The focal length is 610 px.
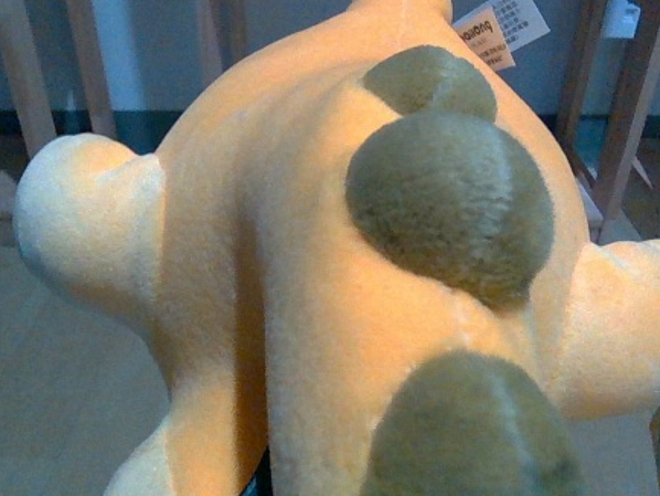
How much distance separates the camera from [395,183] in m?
0.066

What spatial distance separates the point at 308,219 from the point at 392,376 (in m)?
0.022

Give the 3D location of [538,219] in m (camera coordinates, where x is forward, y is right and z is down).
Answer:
(0.066, 0.023, -0.003)

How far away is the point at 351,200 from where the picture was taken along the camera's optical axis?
7.0 centimetres

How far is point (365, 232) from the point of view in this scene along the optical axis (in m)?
0.068

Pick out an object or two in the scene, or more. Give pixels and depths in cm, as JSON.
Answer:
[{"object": "orange-yellow plush toy", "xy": [326, 249], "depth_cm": 7.0}]

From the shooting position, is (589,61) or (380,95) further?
(589,61)

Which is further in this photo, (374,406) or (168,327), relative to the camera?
(168,327)

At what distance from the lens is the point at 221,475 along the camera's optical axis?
0.112m

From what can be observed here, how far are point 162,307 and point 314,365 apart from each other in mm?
71

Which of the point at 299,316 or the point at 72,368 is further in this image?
the point at 72,368

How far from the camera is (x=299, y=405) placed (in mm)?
67

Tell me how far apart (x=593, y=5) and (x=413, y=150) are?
1.241 meters

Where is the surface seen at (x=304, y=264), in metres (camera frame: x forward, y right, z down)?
(0.072, -0.003, 0.002)

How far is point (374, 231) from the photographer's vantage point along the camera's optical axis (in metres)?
0.067

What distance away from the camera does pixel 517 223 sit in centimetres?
6.4

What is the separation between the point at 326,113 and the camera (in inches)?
3.16

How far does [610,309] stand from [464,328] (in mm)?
89
